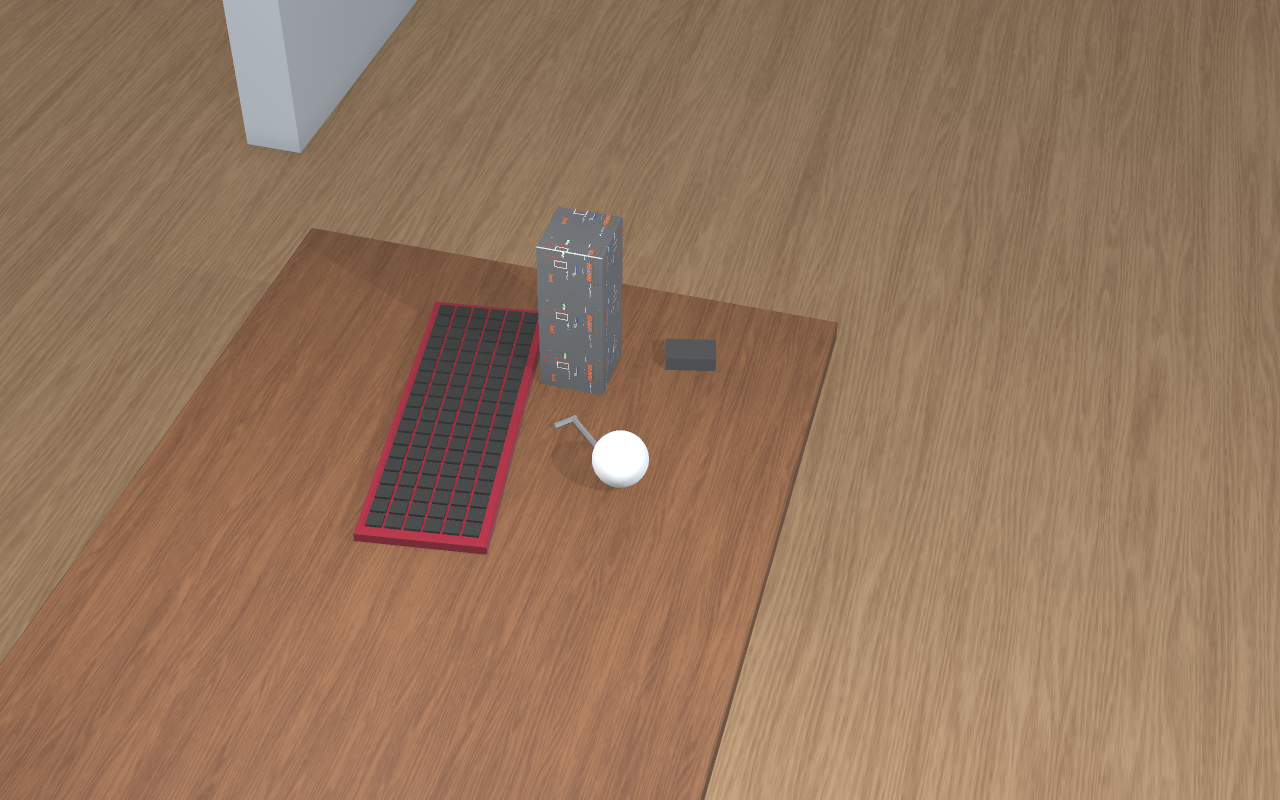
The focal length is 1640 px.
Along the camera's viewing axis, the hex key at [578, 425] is 1.70 metres out.
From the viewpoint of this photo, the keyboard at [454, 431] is 1.67 metres away.
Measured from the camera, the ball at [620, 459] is 1.60 metres away.
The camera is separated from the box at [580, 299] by 1.66 metres.
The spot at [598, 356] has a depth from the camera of 1.70 metres.
